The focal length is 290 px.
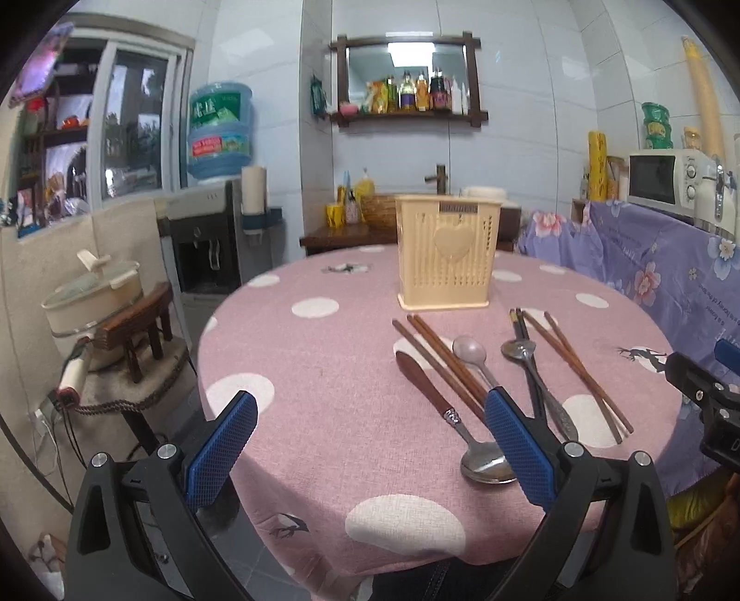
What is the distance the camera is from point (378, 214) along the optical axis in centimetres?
101.6

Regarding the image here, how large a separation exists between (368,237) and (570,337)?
797mm

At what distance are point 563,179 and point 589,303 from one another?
3.793ft

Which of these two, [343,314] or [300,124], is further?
[300,124]

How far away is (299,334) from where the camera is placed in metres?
0.338

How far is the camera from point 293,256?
1137 millimetres

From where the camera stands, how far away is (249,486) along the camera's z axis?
158 mm

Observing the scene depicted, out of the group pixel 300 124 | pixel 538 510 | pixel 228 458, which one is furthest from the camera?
pixel 300 124

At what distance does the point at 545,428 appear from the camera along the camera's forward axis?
0.074 m

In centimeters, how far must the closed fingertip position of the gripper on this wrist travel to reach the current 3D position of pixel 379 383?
12.4

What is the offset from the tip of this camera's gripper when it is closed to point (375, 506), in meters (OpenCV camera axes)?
(0.003, 0.080, 0.007)

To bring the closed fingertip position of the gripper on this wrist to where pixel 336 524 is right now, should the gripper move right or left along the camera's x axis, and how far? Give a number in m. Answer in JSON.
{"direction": "left", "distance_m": 0.020}

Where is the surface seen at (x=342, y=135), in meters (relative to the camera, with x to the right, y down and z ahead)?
(-0.147, -0.896, 1.251)

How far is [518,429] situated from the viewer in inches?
3.06

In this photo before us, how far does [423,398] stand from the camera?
0.748 ft

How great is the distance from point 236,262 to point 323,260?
42.7cm

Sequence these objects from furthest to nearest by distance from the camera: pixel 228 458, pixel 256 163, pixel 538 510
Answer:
pixel 256 163 > pixel 538 510 > pixel 228 458

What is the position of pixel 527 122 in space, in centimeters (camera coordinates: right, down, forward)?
(79.4, -95.0, 103.5)

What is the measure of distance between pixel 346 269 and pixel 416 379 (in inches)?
15.04

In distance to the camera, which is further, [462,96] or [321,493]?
[462,96]

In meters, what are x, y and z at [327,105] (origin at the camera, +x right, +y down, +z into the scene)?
(-0.189, -0.889, 0.989)

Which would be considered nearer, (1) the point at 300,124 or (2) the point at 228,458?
(2) the point at 228,458

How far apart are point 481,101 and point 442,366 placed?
1425mm

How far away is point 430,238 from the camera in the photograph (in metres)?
0.349

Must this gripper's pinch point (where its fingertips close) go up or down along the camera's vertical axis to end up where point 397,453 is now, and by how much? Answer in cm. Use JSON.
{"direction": "down", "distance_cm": 6.3}

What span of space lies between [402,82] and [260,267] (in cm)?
109.6

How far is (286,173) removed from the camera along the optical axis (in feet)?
3.274
